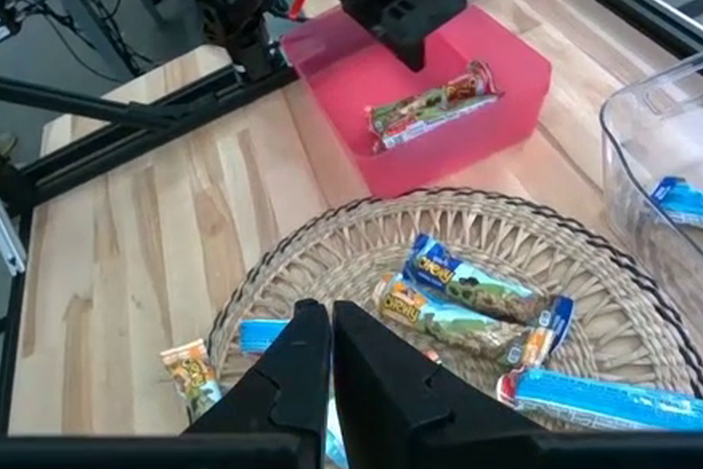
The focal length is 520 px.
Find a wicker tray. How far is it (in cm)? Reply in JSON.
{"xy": [629, 346], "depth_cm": 35.3}
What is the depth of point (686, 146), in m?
0.426
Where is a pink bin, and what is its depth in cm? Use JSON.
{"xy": [353, 74], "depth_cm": 62.9}
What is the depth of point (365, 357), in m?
0.080
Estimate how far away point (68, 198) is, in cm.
69.6
